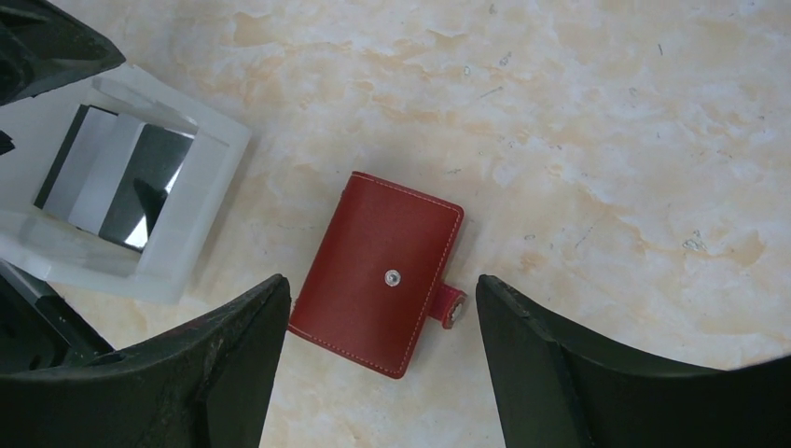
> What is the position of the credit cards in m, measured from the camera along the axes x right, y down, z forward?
(-0.198, -0.031, 0.279)
